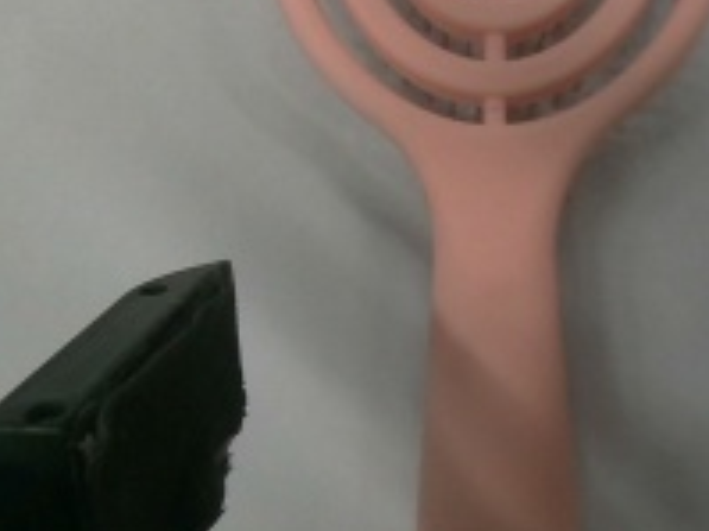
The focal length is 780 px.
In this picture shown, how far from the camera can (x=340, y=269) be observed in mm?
148

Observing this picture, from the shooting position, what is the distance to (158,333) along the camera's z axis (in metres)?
0.08

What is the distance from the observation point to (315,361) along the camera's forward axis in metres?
0.15

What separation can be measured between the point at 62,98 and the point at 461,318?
0.09 m

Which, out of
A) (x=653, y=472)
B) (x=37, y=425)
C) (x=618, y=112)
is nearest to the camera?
(x=37, y=425)

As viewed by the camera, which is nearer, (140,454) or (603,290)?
(140,454)

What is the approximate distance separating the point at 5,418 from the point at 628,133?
0.12 metres

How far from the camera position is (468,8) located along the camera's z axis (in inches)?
4.66

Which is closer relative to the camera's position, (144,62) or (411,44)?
(411,44)

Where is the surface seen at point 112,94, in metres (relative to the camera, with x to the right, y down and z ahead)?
(-0.046, -0.033, 0.156)

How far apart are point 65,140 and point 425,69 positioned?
7.6cm

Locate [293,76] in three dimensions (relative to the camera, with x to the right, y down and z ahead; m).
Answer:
(-0.011, -0.036, 0.151)

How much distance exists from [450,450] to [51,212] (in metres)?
0.09

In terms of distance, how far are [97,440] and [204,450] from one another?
0.02 metres

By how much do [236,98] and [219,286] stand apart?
0.07 m

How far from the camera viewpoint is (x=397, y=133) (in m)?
0.12

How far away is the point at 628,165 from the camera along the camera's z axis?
141 millimetres

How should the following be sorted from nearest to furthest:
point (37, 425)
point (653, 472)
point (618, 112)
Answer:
1. point (37, 425)
2. point (618, 112)
3. point (653, 472)

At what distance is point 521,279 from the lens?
0.393ft

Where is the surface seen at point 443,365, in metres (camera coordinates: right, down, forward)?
(0.014, 0.015, 0.120)

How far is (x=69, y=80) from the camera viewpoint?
15.7 cm

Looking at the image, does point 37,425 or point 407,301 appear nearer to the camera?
point 37,425

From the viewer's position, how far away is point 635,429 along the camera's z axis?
13.8cm
